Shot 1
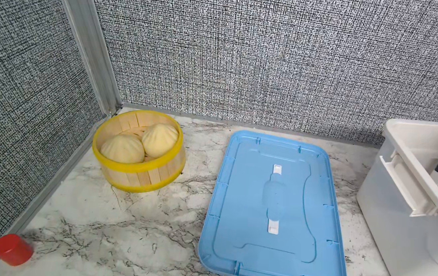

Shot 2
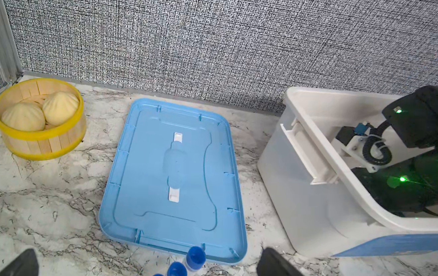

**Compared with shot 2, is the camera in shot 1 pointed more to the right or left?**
left

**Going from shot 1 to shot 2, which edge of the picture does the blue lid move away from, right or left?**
right

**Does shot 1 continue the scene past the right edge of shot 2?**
no

